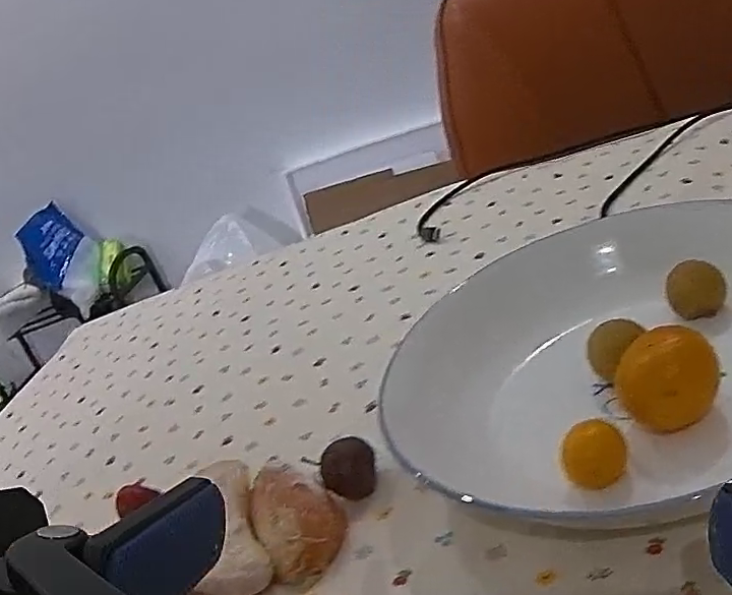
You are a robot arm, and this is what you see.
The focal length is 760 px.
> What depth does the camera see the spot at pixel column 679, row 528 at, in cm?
I'd say 22.3 centimeters.
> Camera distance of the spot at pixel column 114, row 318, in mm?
Around 686 millimeters.
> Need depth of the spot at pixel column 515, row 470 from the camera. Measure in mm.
Maybe 275 millimeters.
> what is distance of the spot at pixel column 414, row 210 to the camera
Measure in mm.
It's roughly 607 millimeters from the lens.
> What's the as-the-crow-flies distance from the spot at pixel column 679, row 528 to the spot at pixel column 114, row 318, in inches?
Around 22.7 inches, point to point.
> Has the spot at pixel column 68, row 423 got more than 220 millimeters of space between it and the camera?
yes
